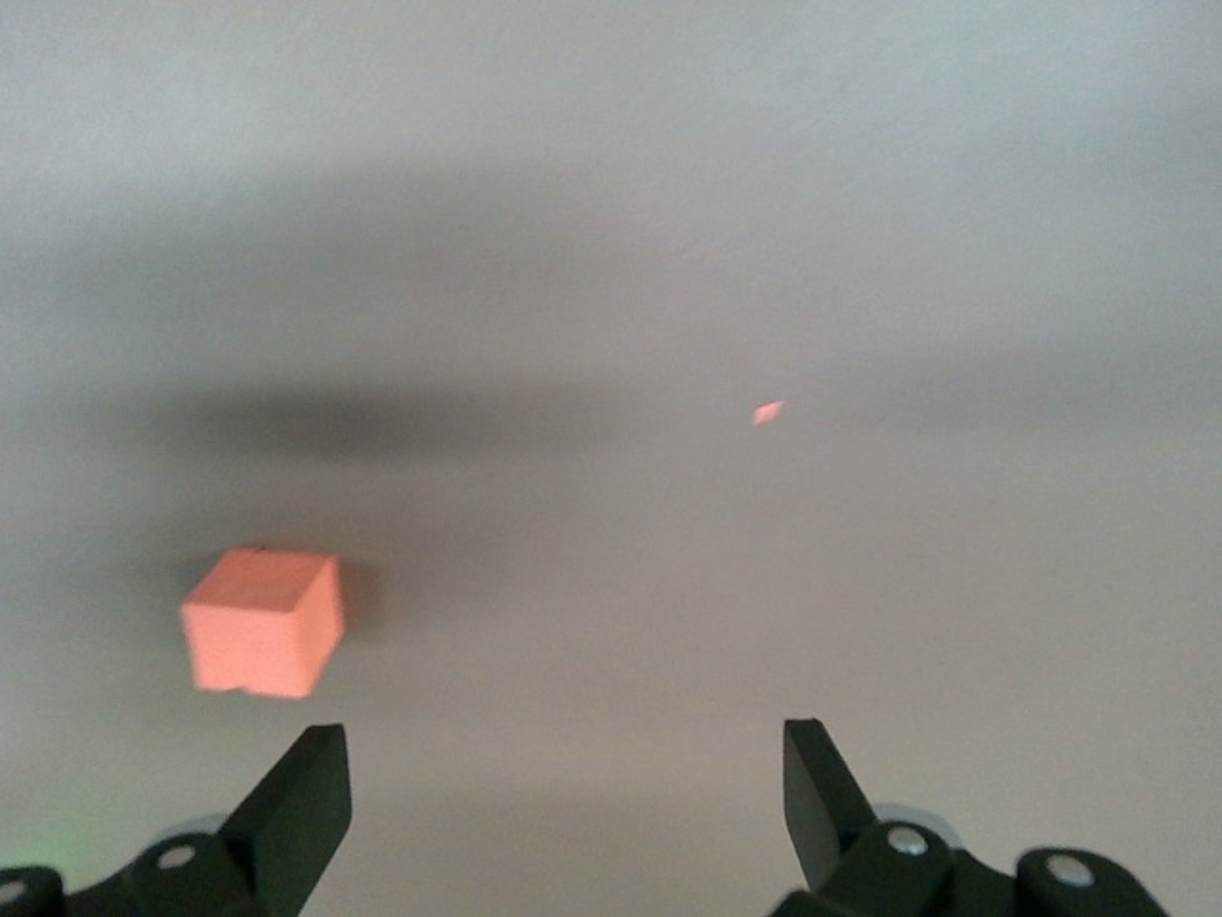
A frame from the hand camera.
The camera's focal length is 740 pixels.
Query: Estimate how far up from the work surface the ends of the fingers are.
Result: 25.9 cm
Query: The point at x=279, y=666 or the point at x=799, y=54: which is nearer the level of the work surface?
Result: The point at x=799, y=54
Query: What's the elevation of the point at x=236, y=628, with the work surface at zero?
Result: 5.9 cm
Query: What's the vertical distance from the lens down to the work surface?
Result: 38.1 cm
